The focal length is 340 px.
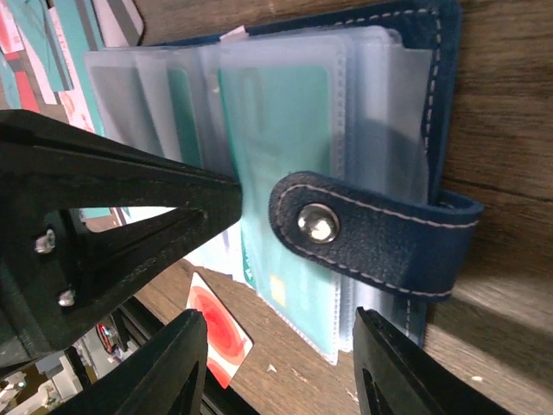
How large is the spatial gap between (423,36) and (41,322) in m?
0.124

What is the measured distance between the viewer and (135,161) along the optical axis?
0.111 meters

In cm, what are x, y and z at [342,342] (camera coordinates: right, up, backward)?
(2.1, -4.2, -10.5)

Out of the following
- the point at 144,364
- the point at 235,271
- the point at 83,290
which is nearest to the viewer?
the point at 144,364

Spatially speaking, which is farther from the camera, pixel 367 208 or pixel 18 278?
pixel 18 278

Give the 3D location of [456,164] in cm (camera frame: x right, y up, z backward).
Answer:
(4.1, 1.0, -7.5)

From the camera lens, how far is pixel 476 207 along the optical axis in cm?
6.5

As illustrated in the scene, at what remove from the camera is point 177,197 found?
0.110m

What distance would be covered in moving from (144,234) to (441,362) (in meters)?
0.108

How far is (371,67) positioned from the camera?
0.069m

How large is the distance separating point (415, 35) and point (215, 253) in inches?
4.88

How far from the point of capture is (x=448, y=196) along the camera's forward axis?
76 millimetres

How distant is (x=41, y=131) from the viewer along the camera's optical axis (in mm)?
102

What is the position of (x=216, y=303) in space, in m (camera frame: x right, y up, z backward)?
(-0.033, -0.055, -0.193)

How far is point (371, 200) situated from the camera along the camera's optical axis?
0.067 metres

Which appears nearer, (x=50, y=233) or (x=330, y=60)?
(x=330, y=60)

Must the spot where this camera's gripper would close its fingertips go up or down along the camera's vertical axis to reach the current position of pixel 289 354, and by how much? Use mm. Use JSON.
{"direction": "down", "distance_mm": 34}

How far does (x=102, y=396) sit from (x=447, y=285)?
6.7 centimetres

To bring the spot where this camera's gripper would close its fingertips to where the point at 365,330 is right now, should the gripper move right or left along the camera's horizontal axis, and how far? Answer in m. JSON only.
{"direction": "right", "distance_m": 0.021}

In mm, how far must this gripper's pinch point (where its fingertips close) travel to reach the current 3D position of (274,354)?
82

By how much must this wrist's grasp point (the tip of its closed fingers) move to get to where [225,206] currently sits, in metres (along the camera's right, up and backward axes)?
(-0.019, 0.035, -0.027)

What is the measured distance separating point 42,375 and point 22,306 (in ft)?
4.907

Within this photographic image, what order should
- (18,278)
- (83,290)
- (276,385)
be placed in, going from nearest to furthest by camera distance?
(18,278), (83,290), (276,385)

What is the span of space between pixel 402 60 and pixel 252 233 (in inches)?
3.08

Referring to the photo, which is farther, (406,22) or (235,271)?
(235,271)

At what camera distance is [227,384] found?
0.230 meters

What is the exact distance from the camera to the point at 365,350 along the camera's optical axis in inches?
3.49
